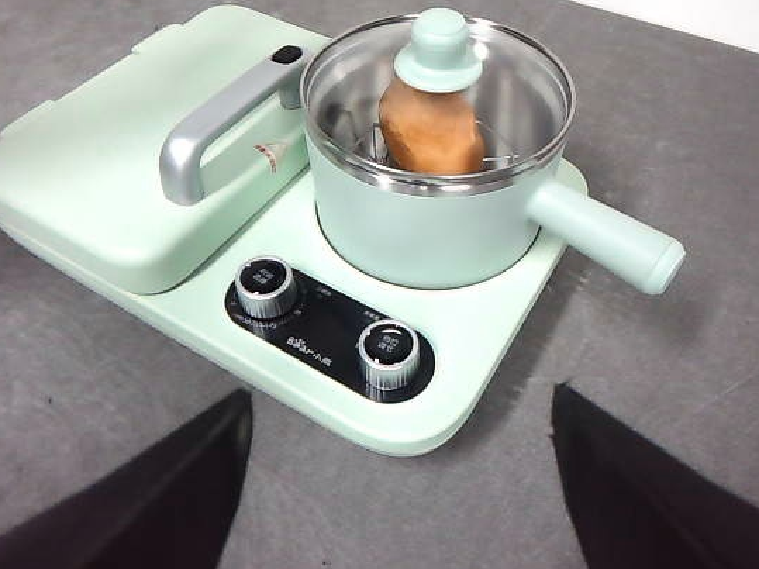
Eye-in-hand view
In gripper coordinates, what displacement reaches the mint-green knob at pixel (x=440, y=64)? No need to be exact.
Move the gripper 1 inch right, 2 inches up and 9 inches forward.
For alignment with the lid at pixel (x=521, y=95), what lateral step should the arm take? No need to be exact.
Just about 3 inches right.
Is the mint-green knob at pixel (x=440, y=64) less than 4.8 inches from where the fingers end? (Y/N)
N.
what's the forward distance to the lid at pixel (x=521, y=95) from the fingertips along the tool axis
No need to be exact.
12 inches or so.
